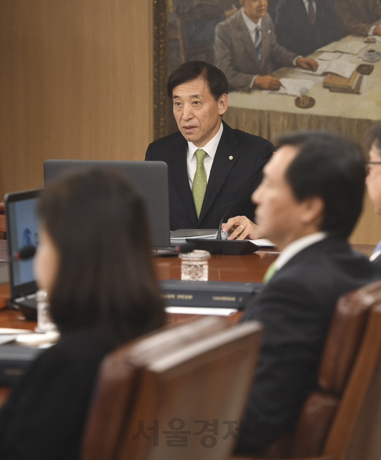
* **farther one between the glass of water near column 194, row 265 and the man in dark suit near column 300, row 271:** the glass of water
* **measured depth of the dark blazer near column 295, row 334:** 1.87 m
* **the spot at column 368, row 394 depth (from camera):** 1.84 m
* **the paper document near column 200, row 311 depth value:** 2.46 m
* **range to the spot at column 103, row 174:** 1.74 m
